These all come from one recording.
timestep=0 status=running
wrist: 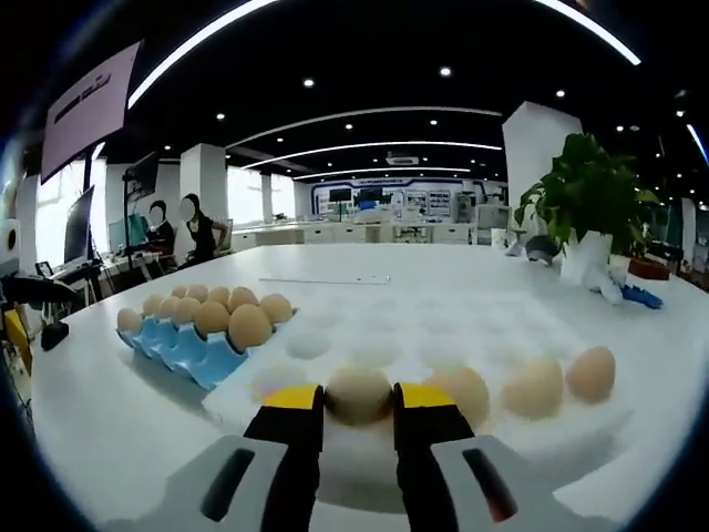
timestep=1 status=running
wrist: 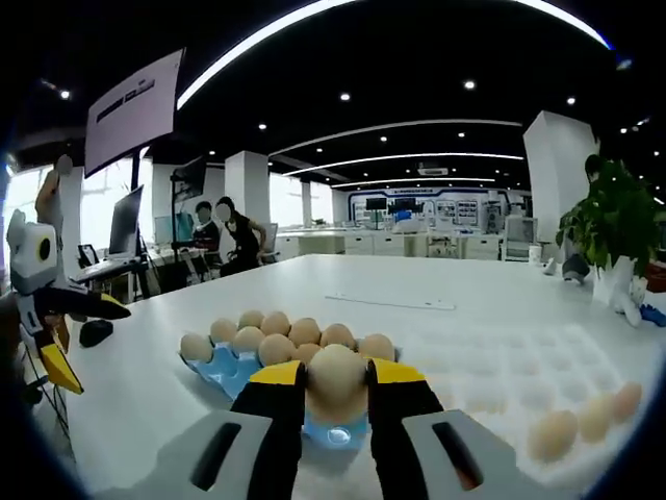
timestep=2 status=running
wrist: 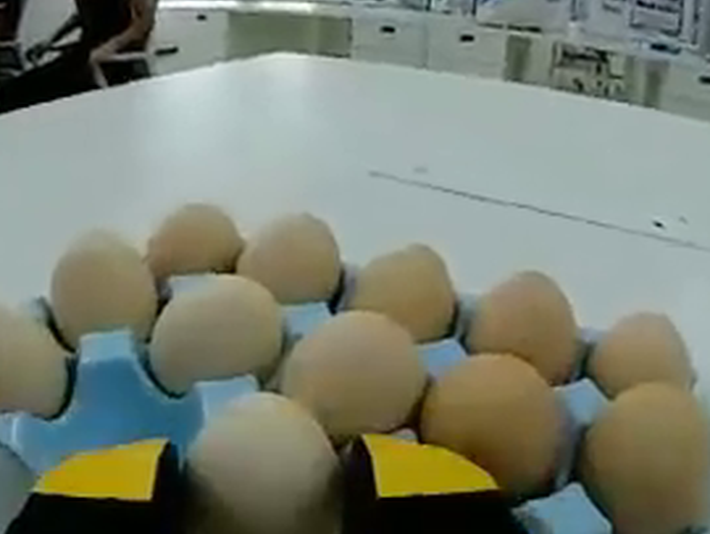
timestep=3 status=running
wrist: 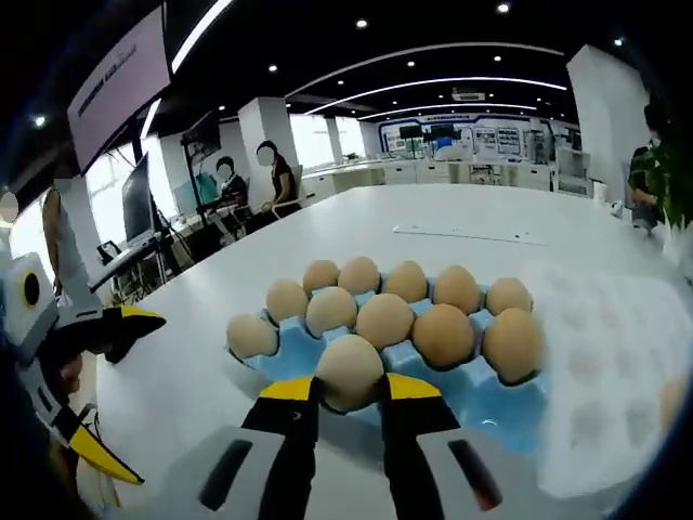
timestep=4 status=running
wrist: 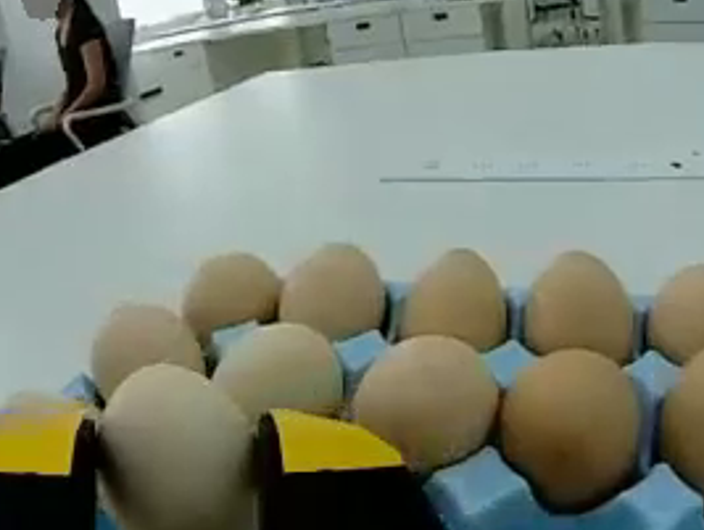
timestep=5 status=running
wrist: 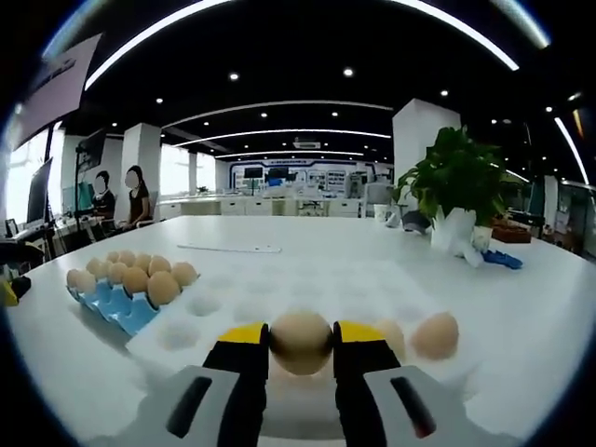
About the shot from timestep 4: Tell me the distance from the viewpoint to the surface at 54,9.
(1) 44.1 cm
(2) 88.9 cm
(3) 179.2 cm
(3) 179.2 cm
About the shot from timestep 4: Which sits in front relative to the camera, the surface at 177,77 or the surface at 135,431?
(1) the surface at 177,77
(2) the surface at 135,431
(2) the surface at 135,431
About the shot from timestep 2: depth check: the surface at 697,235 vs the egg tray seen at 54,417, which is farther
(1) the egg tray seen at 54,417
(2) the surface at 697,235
(2) the surface at 697,235
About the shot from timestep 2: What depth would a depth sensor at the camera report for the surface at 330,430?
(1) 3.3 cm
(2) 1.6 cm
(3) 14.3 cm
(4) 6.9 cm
(3) 14.3 cm
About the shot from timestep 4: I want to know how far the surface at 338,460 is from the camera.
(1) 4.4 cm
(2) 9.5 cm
(2) 9.5 cm
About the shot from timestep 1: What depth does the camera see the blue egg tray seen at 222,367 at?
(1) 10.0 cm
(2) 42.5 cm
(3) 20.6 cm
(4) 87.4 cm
(3) 20.6 cm
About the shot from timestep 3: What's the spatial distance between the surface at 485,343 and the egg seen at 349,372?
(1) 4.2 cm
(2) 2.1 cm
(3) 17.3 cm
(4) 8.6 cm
(4) 8.6 cm
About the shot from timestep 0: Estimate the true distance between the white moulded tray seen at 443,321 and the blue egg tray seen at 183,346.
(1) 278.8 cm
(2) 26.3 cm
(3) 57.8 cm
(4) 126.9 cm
(2) 26.3 cm
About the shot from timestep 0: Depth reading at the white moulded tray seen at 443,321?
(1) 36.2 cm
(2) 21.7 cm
(2) 21.7 cm
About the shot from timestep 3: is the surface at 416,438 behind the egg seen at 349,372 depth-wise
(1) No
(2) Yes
(1) No
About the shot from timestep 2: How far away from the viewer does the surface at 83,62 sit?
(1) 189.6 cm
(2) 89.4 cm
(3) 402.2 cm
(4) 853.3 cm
(1) 189.6 cm
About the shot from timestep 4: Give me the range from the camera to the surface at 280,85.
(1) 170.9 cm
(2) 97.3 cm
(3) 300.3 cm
(2) 97.3 cm
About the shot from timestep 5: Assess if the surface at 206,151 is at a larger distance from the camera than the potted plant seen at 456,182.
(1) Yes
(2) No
(1) Yes
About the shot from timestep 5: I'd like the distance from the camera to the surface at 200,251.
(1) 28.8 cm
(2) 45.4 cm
(2) 45.4 cm
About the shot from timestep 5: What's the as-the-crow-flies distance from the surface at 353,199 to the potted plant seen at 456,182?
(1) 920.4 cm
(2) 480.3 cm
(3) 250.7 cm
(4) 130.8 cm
(3) 250.7 cm
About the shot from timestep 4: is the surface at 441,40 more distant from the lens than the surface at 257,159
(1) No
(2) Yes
(2) Yes
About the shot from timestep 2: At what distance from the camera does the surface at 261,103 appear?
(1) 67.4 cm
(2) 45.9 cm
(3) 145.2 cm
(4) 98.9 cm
(1) 67.4 cm
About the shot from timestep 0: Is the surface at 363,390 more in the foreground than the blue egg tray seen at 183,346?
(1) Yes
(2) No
(1) Yes
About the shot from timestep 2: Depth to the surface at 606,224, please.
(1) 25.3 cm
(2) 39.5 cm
(2) 39.5 cm
